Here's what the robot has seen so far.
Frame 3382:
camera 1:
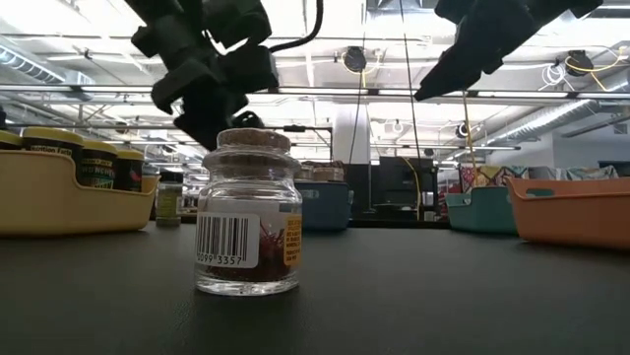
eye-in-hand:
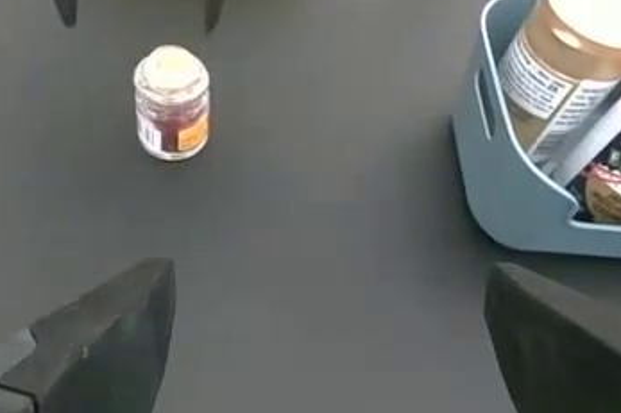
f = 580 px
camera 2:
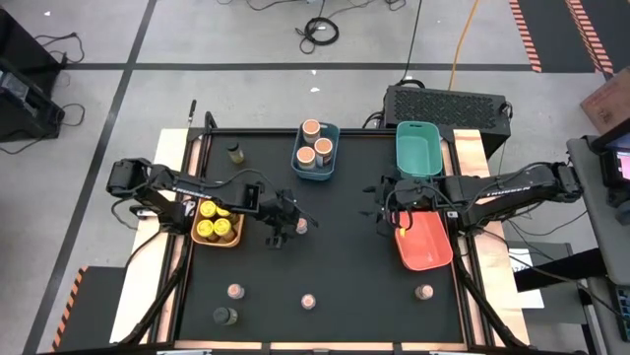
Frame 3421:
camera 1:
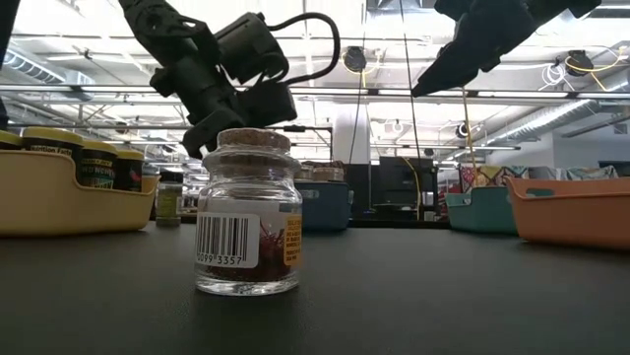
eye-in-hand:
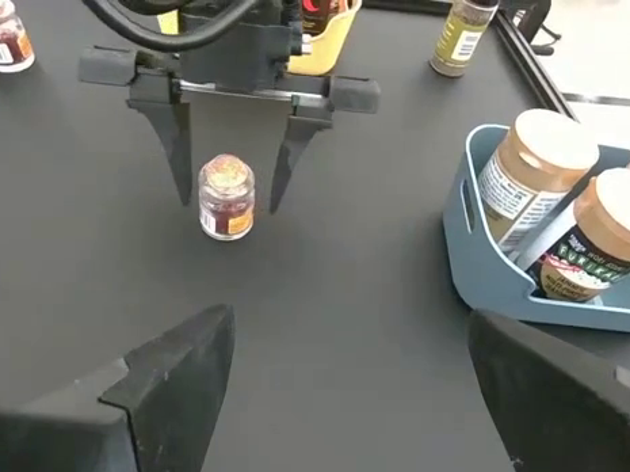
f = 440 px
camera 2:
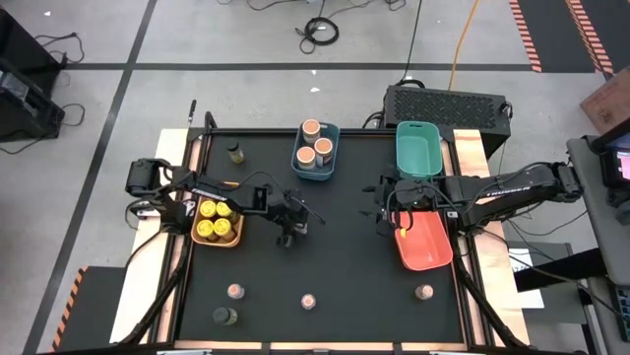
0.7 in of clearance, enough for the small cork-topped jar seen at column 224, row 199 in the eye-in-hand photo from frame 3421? No.
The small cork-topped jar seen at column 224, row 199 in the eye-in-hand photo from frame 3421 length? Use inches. 2.5 in.
